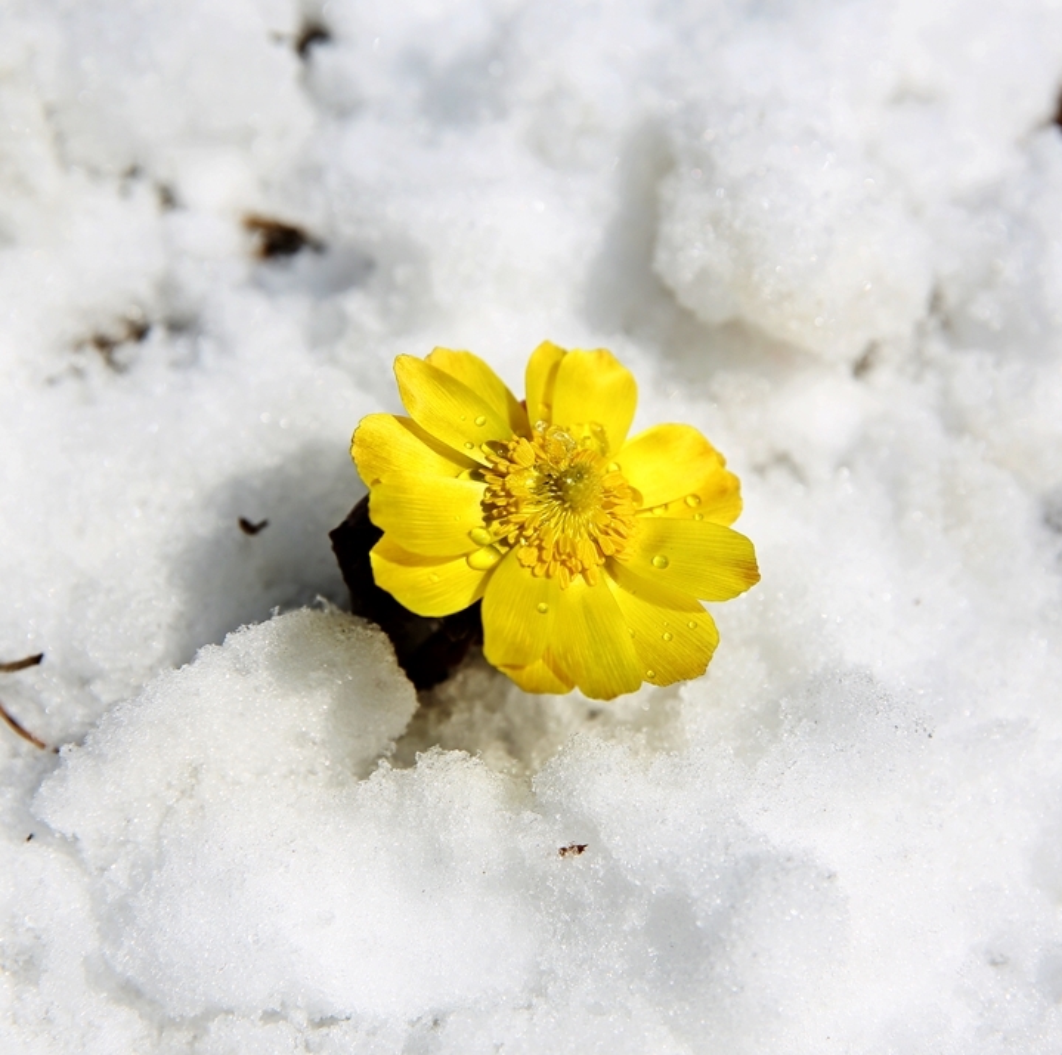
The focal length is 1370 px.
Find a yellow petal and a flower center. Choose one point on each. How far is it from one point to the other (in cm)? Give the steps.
Yellow petal: pixel (693, 557), depth ~ 13.4 cm
Flower center: pixel (557, 503), depth ~ 13.2 cm
Gap across the image ~ 1.4 cm
Depth gap = 13.4 - 13.2 = 0.2 cm
Total distance = sqrt(gap across the image**2 + depth gap**2) = sqrt(1.4**2 + 0.2**2) = 1.4 cm
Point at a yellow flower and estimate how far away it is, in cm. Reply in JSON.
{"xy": [553, 519], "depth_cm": 13.2}
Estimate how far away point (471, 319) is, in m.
0.16
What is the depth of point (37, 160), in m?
0.17
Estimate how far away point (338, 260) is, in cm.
17.1
